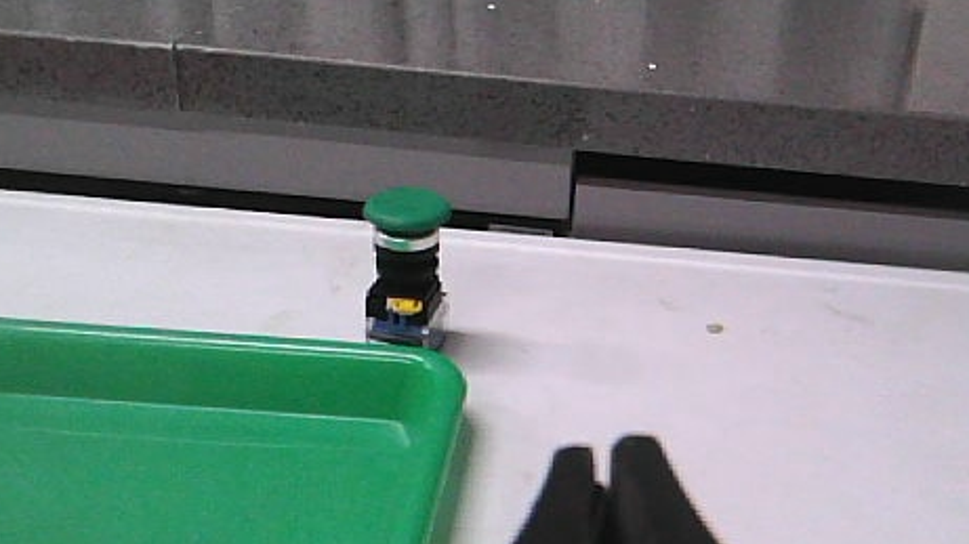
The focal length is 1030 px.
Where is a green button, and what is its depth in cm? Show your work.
Position in the image: (406, 208)
Opposite edges: (364, 211), (450, 211)
Size in the image = 450 - 364 = 86 px
Physical size: about 3.8 cm
Distance from the camera = focal length * physical size / size in the image = 1030 * 3.8 / 86 = 45.5 cm
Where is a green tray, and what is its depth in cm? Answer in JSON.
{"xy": [181, 519], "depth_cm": 38.5}
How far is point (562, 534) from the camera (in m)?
0.091
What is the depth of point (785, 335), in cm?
54.1
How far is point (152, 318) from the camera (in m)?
0.508
